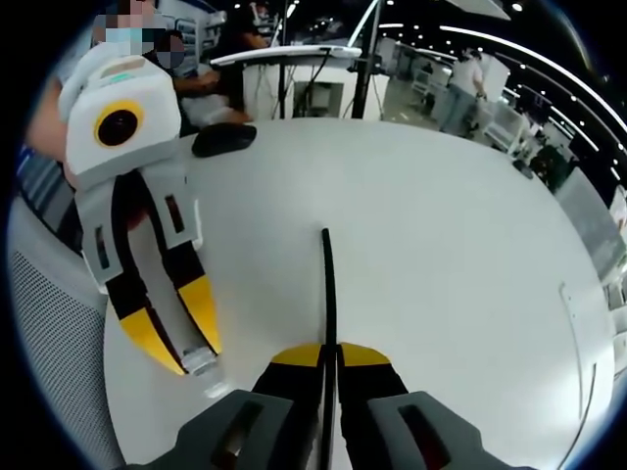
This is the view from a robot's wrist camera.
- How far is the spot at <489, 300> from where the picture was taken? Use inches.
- It's 5.8 inches away.
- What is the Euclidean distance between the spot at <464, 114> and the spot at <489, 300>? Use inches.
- Around 132.7 inches, point to point.
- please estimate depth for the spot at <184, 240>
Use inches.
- Maybe 4.1 inches.
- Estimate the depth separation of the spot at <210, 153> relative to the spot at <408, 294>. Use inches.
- 3.4 inches farther.
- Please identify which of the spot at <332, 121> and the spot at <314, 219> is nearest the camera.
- That would be the spot at <314, 219>.
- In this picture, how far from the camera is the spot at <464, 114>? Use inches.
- It's roughly 81.7 inches from the lens.
